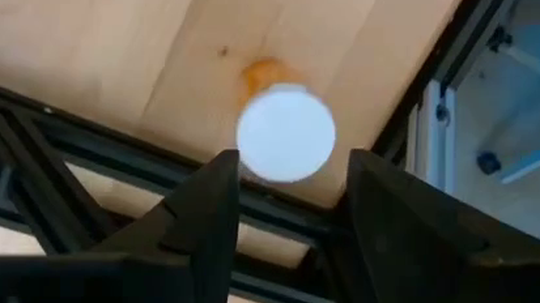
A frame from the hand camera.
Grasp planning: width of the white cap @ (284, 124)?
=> about 4.6 centimetres
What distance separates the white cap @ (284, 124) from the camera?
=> about 19.2 centimetres
